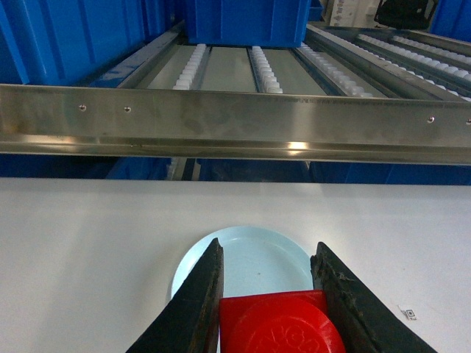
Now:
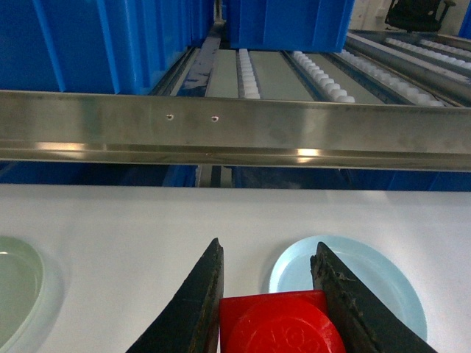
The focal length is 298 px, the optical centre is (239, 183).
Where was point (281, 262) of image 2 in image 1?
[195, 250]
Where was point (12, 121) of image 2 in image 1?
out of view
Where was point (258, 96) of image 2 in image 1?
[187, 88]
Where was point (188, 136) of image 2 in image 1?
[105, 127]
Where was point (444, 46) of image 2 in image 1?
[413, 42]
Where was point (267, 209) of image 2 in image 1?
[197, 201]
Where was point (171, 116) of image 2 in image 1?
[84, 107]
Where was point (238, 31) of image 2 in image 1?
[196, 27]
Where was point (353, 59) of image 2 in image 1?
[310, 54]
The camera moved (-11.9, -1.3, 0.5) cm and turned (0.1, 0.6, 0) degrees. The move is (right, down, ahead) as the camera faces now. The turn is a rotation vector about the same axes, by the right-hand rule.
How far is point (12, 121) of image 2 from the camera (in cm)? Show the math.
Match in image 1: out of view, so can't triangulate
Depth by eye ~ 37.0 cm
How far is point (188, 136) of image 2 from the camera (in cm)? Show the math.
Match in image 1: (105, 127)
Lens distortion: small
With the camera's turn undone = (105, 127) rotated by (-0.1, -0.6, 0) degrees = (101, 127)
Parallax in x = 101 - 188 = -87 px
Pixels from centre = 101 - 239 = -138 px
Depth = (focal length * move right - pixels from centre * move ahead) / parallax = (298 * (-11.9) - (-138) * 0.5) / (-87) = (-3546.2 - (-69)) / (-87) = -3477.2 / (-87) = 40.0 cm
